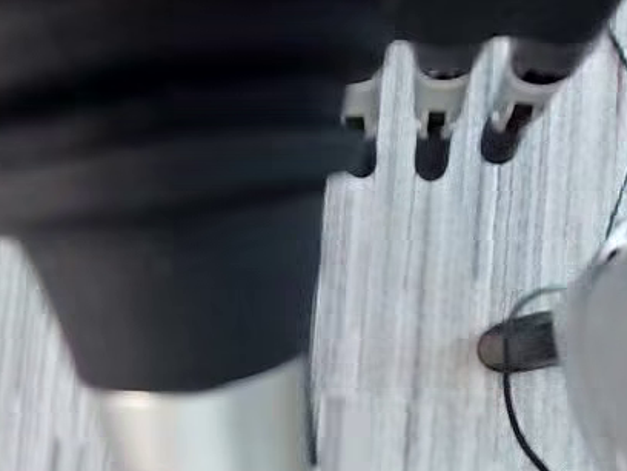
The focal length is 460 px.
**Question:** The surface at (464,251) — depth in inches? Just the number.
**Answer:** 24.5

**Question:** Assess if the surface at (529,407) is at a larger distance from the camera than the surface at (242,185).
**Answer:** yes

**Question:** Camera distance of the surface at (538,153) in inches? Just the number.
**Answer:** 23.7

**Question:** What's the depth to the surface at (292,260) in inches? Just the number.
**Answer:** 2.2

